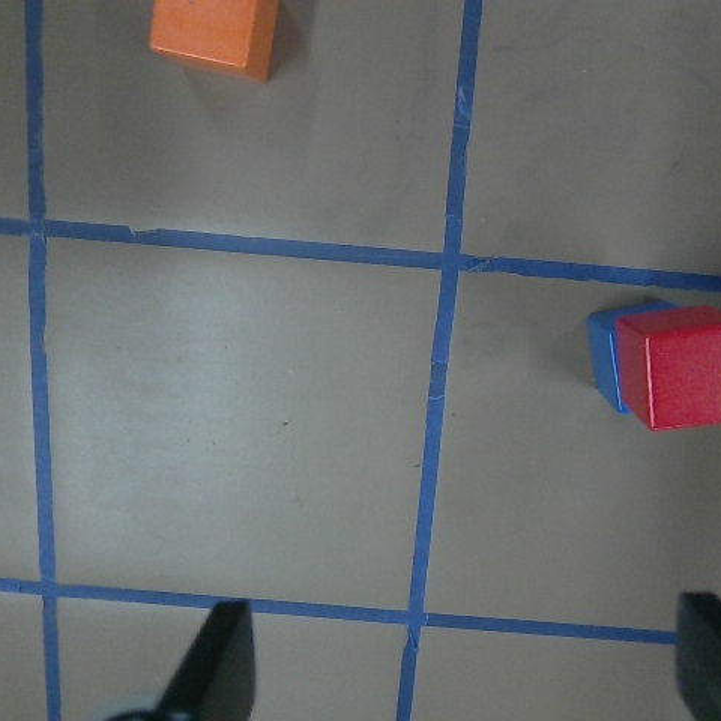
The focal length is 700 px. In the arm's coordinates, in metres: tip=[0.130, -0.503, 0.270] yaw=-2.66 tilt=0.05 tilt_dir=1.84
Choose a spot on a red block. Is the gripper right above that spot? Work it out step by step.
Red block: pixel (684, 356)
Spot straight below the gripper: (433, 382)
Error right in the image ≈ 0.116 m
Error up in the image ≈ 0.031 m
Image right, in the arm's axes = (cos(yaw), sin(yaw)) = (cos(-2.66), sin(-2.66)) = (-0.886, -0.463)
Image up, in the arm's axes = (-sin(yaw), cos(yaw)) = (0.463, -0.886)
Move = error right × image right + error up × image up = 0.116 × (-0.886, -0.463) + 0.031 × (0.463, -0.886) = (-0.088, -0.081) m
Goal = tip + move = (0.130, -0.503) + (-0.088, -0.081) = (0.042, -0.584) m
Distance to move = √((-0.088)² + (-0.081)²) = 0.120 m
Lined up (within 0.02 m)? 0.120 ≥ 0.02, so no
